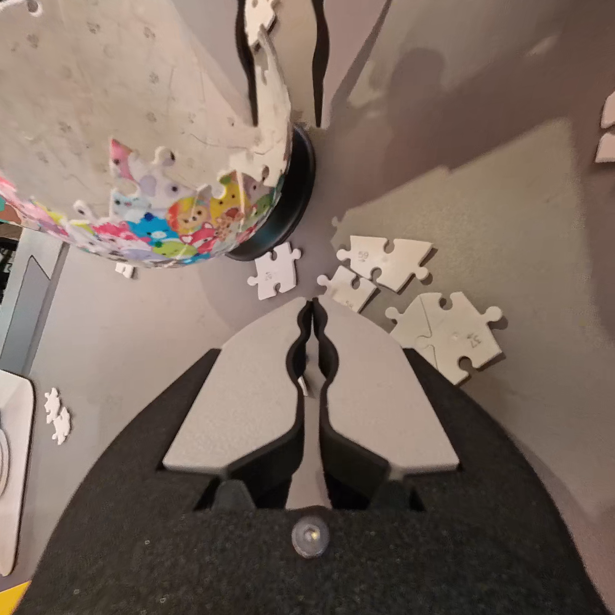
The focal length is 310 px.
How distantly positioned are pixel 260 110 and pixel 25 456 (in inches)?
18.03

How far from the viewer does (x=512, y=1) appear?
13.0 centimetres

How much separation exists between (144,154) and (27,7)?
0.07 m

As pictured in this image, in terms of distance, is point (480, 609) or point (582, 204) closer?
point (480, 609)

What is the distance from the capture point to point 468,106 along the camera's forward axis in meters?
0.14

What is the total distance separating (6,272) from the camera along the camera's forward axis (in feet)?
7.35

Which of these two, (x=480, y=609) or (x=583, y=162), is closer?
(x=480, y=609)

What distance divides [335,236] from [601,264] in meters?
0.11

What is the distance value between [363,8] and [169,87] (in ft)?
0.33

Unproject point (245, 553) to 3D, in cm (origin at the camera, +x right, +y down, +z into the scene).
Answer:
(-0.9, 3.8, 4.5)

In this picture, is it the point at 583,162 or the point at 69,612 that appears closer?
the point at 69,612

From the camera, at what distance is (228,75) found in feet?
0.38

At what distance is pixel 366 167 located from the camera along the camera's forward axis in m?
0.16

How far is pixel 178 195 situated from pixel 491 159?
0.12 m

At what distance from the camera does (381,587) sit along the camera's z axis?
4.1 centimetres

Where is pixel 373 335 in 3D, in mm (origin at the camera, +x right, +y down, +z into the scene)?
(22, 9, 100)

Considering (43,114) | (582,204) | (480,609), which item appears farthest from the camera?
(43,114)

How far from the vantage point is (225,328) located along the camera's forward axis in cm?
20.3

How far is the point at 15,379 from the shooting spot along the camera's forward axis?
40.3 cm

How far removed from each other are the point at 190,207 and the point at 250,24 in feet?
0.62

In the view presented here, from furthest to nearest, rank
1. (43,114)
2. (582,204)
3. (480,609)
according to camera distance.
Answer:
(43,114), (582,204), (480,609)

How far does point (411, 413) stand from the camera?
7.2 centimetres

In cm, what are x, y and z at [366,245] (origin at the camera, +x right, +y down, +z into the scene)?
(2.9, -3.0, 15.0)
